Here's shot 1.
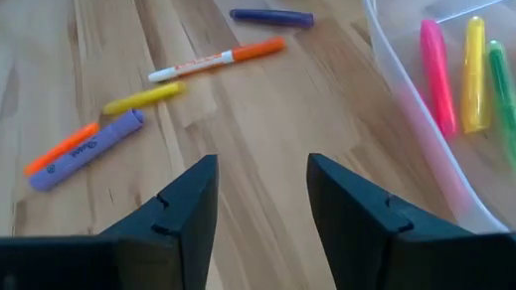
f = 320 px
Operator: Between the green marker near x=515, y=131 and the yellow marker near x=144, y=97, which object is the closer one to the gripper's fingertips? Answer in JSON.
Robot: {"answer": "green marker"}
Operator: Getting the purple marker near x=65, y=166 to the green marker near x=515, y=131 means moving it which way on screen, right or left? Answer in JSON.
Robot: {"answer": "right"}
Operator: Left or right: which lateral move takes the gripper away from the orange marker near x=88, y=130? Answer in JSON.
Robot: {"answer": "right"}
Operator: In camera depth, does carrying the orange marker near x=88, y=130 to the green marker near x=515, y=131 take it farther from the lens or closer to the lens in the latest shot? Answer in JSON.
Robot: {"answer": "closer"}
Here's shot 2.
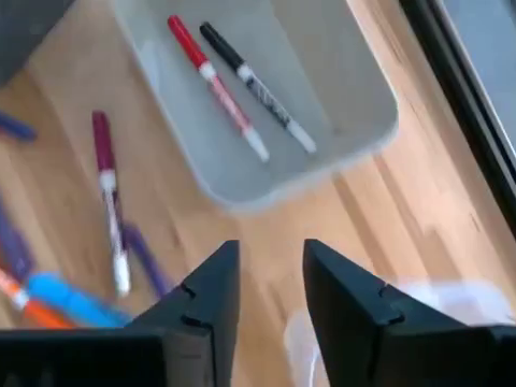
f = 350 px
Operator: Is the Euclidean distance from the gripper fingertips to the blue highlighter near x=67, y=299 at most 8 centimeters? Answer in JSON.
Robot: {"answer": false}
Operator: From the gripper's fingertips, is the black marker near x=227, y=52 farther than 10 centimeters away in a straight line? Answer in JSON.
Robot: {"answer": true}
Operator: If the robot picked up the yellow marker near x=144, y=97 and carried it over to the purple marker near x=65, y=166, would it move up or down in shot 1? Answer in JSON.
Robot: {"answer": "down"}
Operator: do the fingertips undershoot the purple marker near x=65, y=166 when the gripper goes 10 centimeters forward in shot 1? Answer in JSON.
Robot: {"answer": true}
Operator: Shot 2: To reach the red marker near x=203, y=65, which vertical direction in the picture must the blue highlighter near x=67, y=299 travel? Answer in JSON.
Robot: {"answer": "up"}
